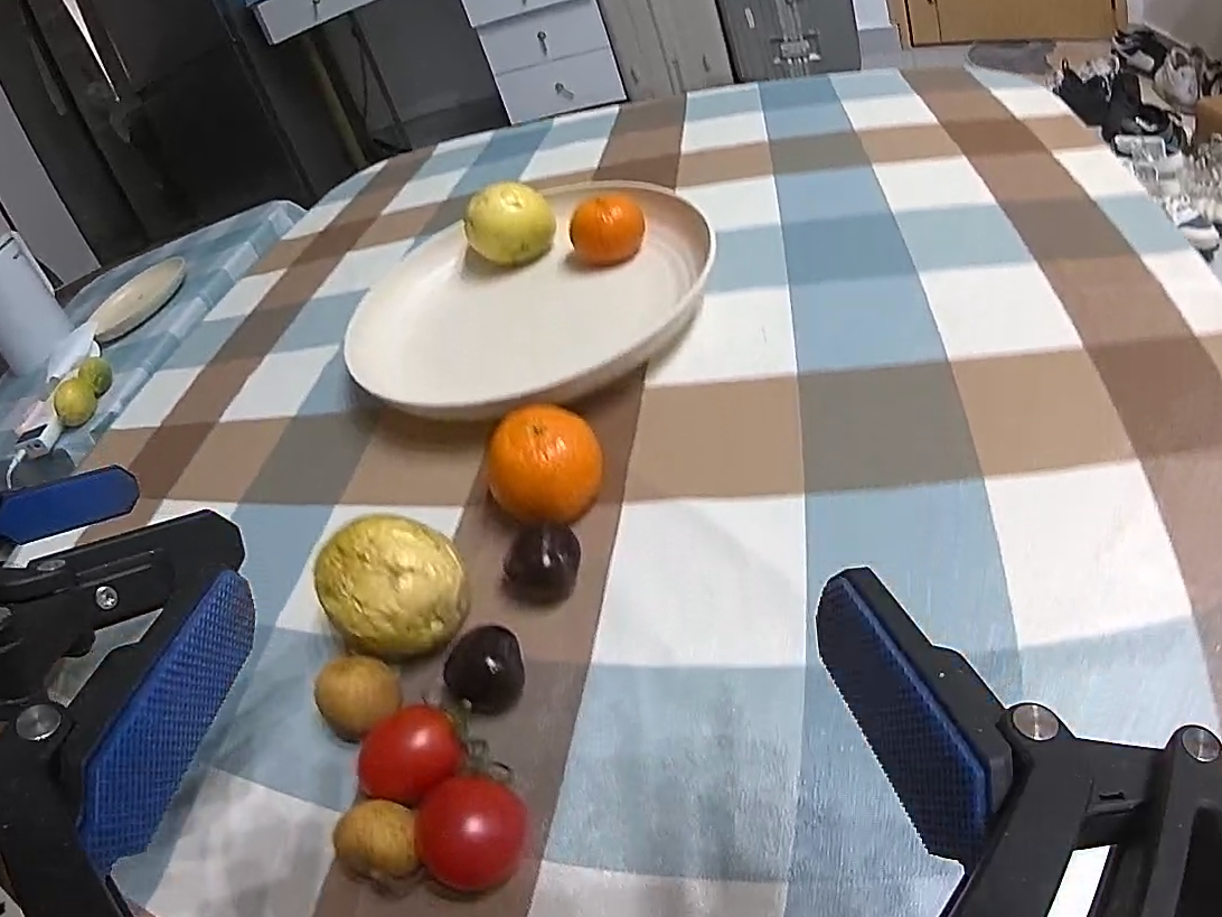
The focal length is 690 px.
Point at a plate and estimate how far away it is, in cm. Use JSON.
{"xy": [457, 336], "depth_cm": 38.4}
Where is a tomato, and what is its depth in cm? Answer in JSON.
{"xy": [469, 822], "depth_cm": 15.4}
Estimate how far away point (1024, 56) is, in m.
1.69
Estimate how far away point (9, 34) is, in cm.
200.7
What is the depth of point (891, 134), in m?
0.43
